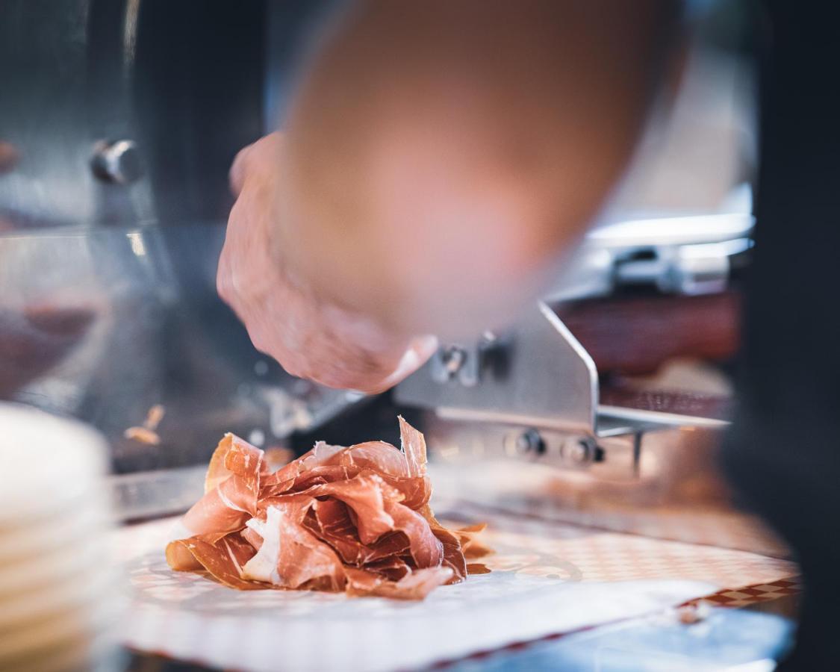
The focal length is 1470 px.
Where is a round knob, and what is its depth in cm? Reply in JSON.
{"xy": [116, 161], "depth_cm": 79.5}
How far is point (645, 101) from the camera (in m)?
0.500
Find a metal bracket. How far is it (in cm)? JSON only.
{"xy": [517, 378], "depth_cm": 86.1}
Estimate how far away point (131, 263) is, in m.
0.869
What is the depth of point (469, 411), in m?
0.892
